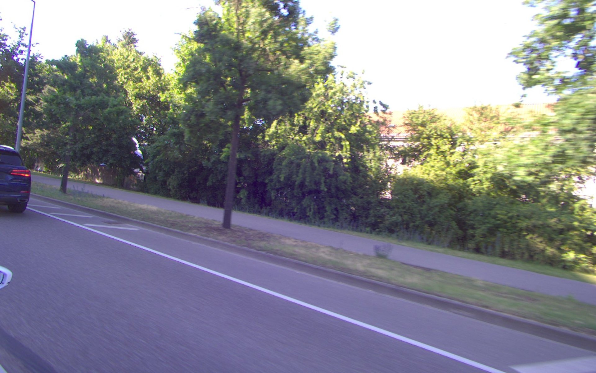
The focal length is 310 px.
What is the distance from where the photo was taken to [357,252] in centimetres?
876

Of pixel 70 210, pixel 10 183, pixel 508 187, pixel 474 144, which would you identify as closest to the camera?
pixel 10 183

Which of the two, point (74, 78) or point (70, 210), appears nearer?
point (70, 210)

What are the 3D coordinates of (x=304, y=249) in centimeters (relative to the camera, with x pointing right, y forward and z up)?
(13, 802, -137)

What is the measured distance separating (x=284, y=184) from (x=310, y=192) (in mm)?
1681

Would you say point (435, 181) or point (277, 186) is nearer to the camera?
point (435, 181)

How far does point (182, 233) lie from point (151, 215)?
347 cm

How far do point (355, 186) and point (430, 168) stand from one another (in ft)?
12.4

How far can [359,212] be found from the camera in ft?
51.8

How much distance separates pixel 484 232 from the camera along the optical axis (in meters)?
12.5

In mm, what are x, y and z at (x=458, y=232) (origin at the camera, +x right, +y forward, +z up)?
(7055, 13536, -1609)

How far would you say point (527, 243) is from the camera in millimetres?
11678

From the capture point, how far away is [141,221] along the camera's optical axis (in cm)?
898

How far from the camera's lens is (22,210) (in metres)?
8.05

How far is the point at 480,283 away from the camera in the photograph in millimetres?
6943

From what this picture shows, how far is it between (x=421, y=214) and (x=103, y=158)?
21.2 meters

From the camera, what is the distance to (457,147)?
1657 cm

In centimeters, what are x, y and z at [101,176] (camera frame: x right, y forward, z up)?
(-2225, 3443, 204)

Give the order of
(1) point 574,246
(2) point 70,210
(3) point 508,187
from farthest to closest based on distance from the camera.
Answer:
(3) point 508,187 → (1) point 574,246 → (2) point 70,210

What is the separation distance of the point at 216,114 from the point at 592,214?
15.0 meters

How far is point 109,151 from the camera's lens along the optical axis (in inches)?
868

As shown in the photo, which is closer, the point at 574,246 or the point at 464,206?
the point at 574,246

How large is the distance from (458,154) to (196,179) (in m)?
16.6
